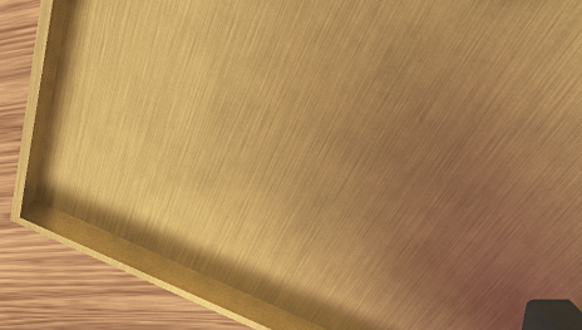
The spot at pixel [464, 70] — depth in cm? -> 22.2
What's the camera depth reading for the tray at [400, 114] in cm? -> 23.5
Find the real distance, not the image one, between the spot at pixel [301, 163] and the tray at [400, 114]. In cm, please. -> 4.2
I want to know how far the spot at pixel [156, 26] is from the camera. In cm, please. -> 23.4
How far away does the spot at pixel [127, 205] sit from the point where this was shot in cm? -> 28.4
